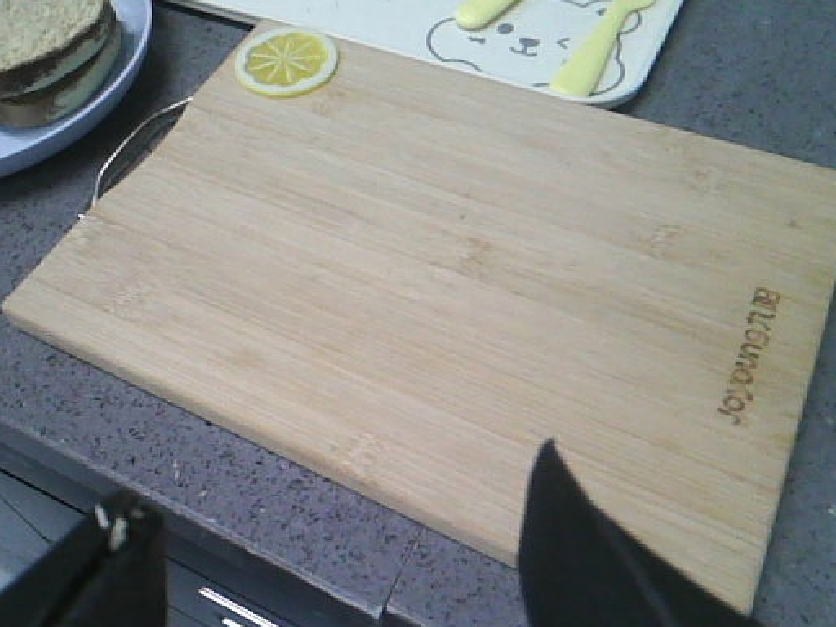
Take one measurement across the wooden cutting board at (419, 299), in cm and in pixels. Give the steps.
True size ~ 32.6 cm
Endpoints: (91, 212), (802, 401)
Size in pixels = sqrt((802 - 91)**2 + (401 - 212)**2) = 736 px
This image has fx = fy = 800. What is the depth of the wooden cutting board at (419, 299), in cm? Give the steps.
Depth = focal length * true size / size in pixels = 800 * 32.6 / 736 = 35.4 cm
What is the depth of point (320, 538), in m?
0.315
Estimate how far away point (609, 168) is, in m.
0.392
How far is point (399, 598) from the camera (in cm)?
30.0
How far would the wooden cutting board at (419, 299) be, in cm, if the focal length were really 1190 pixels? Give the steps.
Depth = focal length * true size / size in pixels = 1190 * 32.6 / 736 = 52.7 cm
